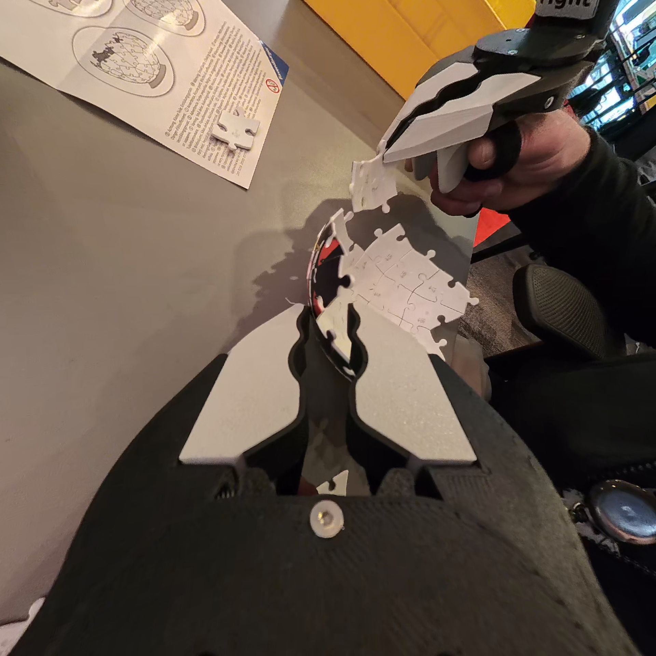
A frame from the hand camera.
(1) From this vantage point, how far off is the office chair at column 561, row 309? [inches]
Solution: 9.8 inches
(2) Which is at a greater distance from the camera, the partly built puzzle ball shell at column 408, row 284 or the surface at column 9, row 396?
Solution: the partly built puzzle ball shell at column 408, row 284
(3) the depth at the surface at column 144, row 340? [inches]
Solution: 5.5 inches
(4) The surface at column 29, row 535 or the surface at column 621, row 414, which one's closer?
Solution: the surface at column 29, row 535
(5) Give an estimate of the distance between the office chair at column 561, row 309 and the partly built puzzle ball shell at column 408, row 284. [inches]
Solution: 6.4 inches
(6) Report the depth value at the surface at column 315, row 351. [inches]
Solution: 7.3 inches
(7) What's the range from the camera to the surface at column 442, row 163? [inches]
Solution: 7.4 inches
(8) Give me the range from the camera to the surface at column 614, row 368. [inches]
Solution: 8.9 inches
